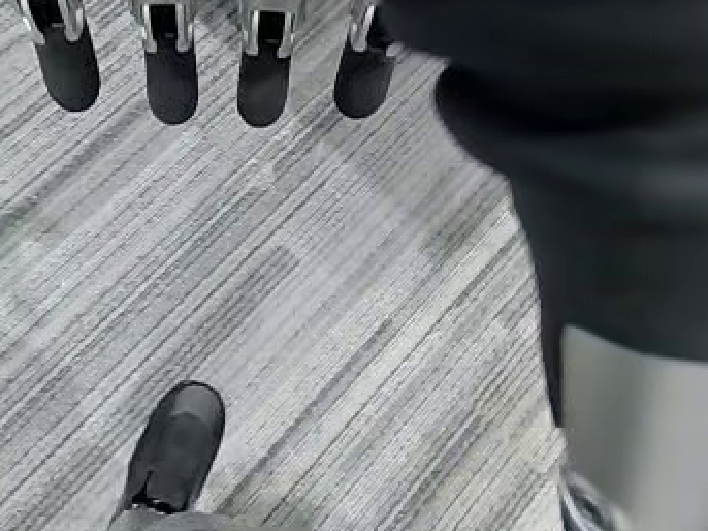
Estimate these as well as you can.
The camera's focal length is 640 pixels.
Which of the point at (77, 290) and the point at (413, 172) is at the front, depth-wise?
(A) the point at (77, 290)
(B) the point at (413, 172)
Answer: (A)
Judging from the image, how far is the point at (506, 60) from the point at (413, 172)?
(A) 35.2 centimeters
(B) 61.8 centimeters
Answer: (B)
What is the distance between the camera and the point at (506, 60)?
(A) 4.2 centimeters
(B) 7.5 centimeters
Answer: (B)
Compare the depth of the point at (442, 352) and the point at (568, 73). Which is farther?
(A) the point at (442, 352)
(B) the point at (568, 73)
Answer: (A)
